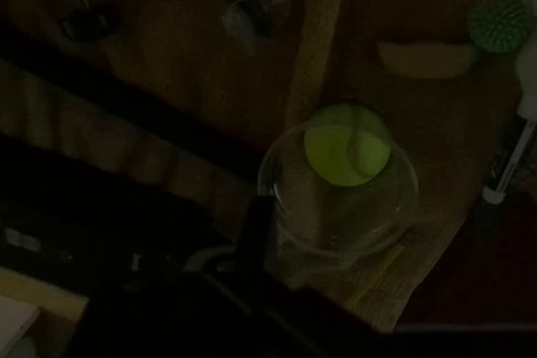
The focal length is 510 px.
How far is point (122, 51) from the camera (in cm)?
39.5
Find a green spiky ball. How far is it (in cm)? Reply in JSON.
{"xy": [502, 20], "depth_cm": 31.8}
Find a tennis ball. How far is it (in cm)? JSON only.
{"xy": [346, 145], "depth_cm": 34.3}
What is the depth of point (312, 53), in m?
0.361
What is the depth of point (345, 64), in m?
0.376
